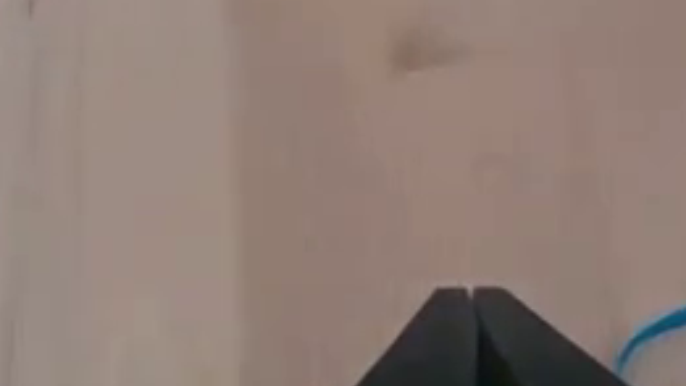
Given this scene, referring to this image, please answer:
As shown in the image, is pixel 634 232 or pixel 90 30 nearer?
pixel 634 232

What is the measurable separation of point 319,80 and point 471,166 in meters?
0.050

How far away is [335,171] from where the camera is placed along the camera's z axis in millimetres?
227

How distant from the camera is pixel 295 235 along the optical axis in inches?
8.83

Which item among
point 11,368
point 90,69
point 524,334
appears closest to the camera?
point 524,334

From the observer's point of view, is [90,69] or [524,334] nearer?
[524,334]

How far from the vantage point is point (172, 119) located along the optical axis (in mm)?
244

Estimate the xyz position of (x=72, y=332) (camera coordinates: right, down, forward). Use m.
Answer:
(-0.072, 0.037, 0.231)

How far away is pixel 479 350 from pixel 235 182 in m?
0.154

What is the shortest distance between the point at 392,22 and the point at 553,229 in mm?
74

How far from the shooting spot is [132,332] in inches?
8.94

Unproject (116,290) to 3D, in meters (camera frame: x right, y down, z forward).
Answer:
(-0.060, 0.026, 0.232)

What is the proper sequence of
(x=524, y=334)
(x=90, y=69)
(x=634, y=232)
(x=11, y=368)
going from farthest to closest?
1. (x=90, y=69)
2. (x=11, y=368)
3. (x=634, y=232)
4. (x=524, y=334)

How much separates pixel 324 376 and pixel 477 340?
12.9 cm

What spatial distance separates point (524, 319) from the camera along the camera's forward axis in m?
0.094

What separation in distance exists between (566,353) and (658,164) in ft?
0.451

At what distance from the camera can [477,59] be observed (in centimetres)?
22.7

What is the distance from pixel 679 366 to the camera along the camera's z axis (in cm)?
19.2

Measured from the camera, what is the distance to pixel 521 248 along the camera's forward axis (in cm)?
20.9

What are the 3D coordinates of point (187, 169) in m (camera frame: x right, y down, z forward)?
(-0.042, -0.006, 0.238)

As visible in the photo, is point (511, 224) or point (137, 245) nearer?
point (511, 224)

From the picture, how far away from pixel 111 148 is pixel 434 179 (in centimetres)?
9.3

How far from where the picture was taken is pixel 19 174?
250mm
